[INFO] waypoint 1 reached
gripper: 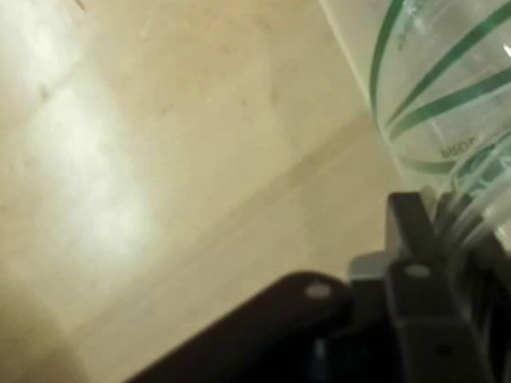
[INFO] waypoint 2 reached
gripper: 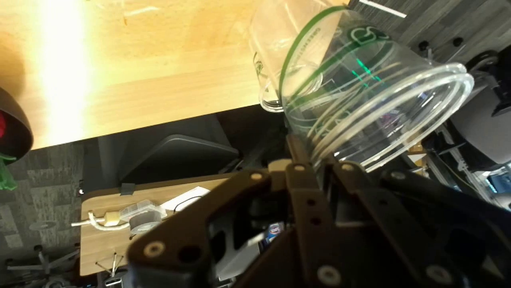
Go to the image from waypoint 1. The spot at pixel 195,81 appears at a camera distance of 28.7 centimeters.
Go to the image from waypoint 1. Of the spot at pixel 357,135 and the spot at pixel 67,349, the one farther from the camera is the spot at pixel 67,349.
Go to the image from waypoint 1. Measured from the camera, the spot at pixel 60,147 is 31.2 centimeters away.
